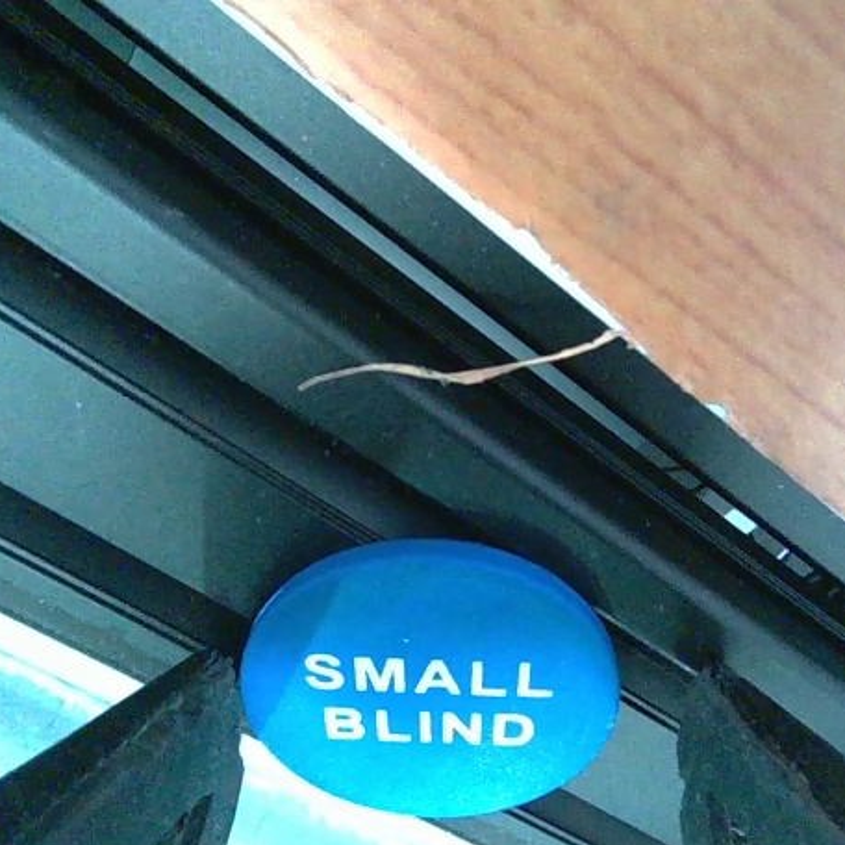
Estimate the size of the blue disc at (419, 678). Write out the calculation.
Physical size ≈ 4.7 cm
Edges: (241, 678), (617, 678)
Size in pixels = 617 − 241 = 376 px
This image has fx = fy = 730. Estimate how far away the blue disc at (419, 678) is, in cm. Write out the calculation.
Distance = focal length × physical size ÷ size in pixels = 730 × 4.7 ÷ 376 = 9.1 cm
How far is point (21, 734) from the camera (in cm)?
10.5
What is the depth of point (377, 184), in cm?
6.7
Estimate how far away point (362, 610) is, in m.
0.084
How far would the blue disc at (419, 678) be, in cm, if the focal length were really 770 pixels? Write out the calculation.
Distance = focal length × physical size ÷ size in pixels = 770 × 4.7 ÷ 376 = 9.6 cm
